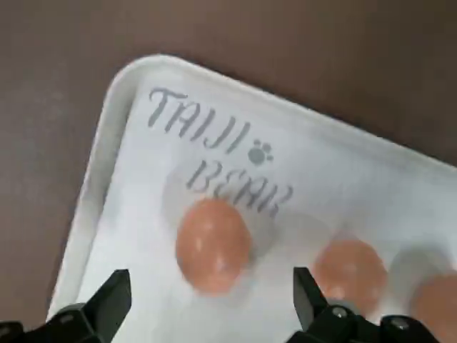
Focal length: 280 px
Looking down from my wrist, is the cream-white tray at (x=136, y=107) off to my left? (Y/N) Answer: Y
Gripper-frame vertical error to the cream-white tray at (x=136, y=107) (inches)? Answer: up by 3.6 inches
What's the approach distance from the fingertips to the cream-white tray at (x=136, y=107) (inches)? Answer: 0.9 inches
